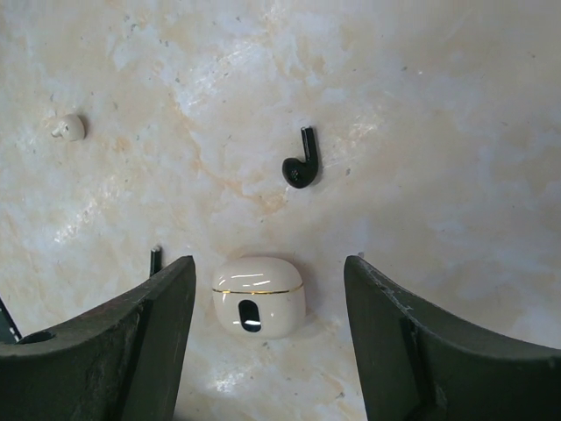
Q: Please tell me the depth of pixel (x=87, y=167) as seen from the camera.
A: Estimated at 26.7 centimeters.
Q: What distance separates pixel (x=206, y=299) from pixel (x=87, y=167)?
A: Just about 12.7 centimeters.
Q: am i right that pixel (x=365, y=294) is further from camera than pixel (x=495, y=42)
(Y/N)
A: N.
